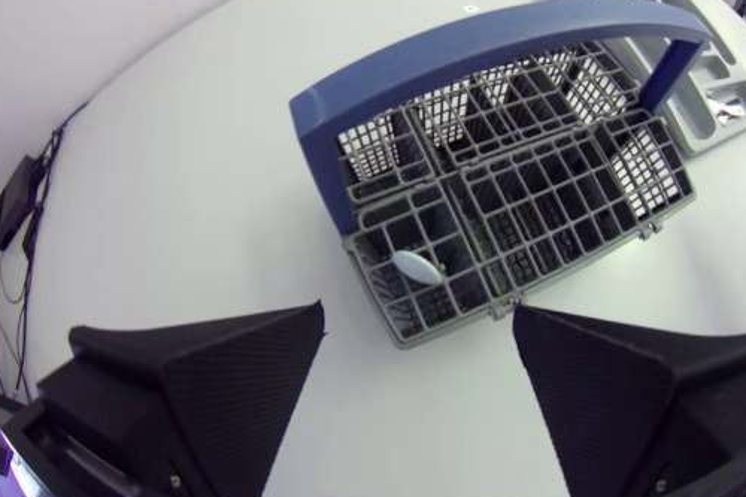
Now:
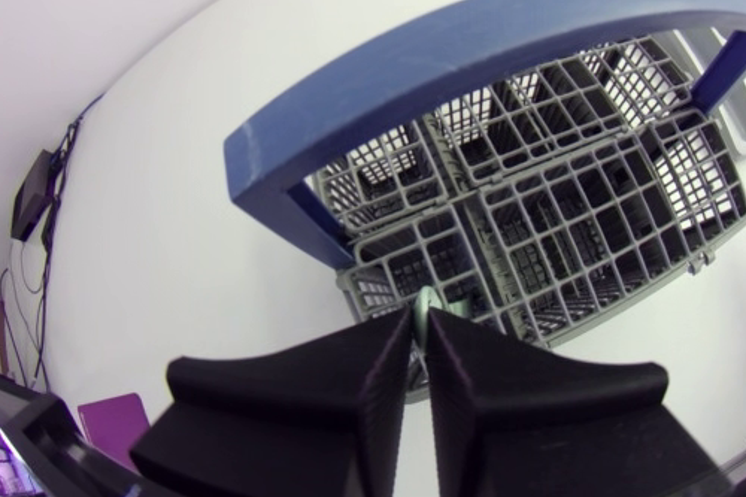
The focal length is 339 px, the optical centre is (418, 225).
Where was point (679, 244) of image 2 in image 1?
[629, 214]
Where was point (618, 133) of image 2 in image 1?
[573, 127]
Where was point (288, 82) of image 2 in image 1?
[280, 89]
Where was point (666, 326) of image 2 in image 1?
[629, 304]
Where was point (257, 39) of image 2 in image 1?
[249, 48]
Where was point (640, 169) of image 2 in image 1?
[593, 155]
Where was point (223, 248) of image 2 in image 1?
[216, 240]
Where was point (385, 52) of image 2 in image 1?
[421, 51]
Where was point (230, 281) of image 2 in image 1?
[223, 271]
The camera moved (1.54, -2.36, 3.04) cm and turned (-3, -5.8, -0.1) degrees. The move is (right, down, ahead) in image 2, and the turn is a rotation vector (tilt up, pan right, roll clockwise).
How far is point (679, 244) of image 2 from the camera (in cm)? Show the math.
In image 1: (629, 214)
Lens distortion: too large to triangulate
Depth by eye ≈ 12.7 cm
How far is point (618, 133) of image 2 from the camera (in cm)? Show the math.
In image 1: (573, 127)
Lens distortion: too large to triangulate
Depth by eye ≈ 13.9 cm
